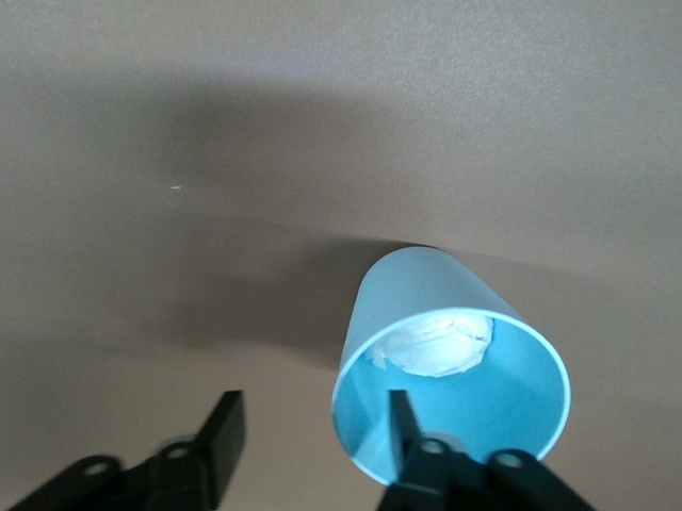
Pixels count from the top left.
Q: Which way is the paler blue cup from the fingertips, left or right, and how far?
A: About 7.0 centimetres right, I think.
